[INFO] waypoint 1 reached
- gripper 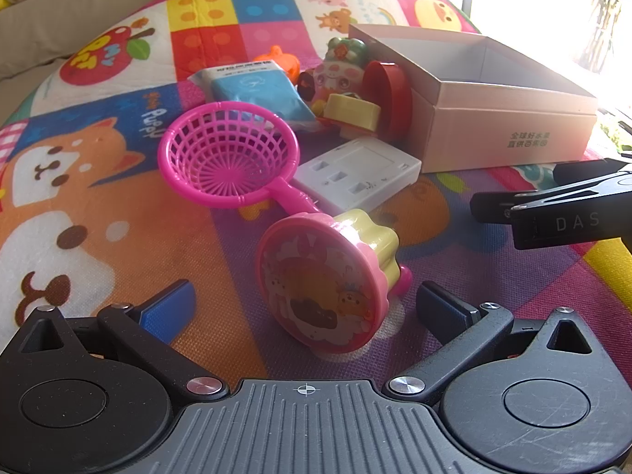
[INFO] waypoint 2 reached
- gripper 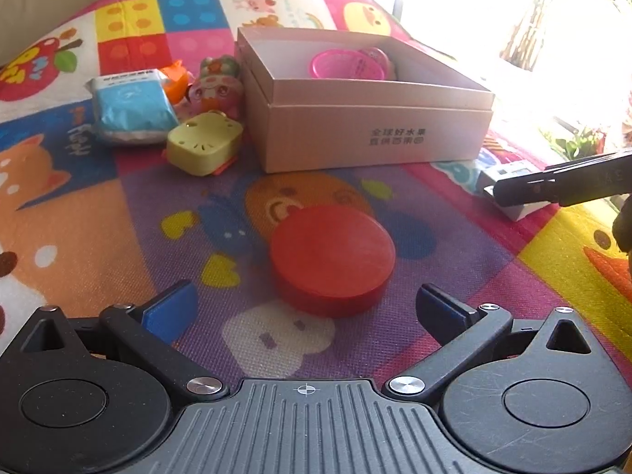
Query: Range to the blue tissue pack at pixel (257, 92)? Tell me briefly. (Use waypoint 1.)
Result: 0.238 meters from the camera.
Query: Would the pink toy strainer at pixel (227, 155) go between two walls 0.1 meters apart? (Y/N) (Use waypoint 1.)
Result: Y.
